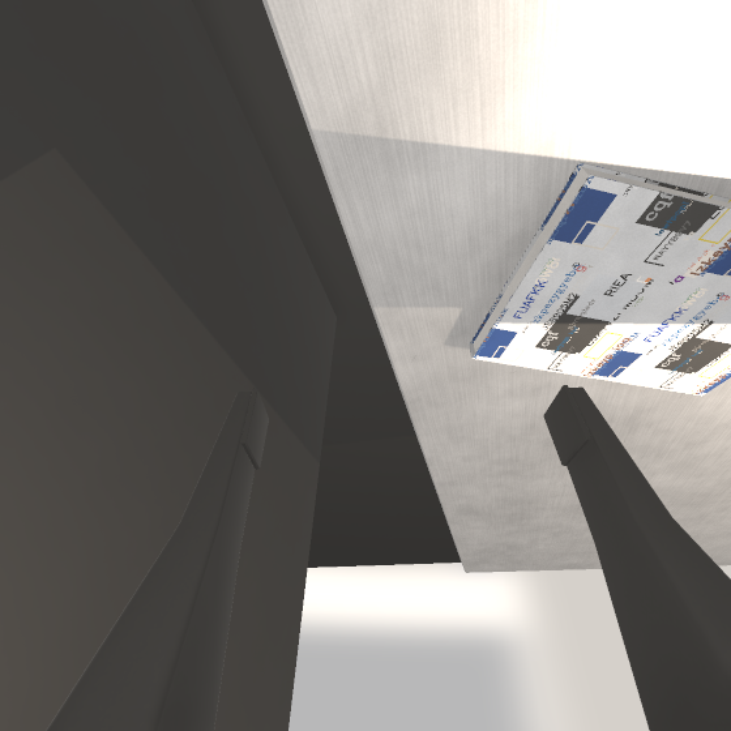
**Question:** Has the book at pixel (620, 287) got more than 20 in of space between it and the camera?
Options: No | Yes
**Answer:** No

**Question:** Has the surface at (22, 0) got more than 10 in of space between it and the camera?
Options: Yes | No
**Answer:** Yes

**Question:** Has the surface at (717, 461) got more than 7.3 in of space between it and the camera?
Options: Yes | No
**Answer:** Yes

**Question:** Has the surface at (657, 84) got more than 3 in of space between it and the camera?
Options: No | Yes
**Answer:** Yes

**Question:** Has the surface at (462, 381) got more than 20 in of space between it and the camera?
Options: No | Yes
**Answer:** No

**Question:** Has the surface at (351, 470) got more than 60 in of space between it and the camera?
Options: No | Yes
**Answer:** Yes

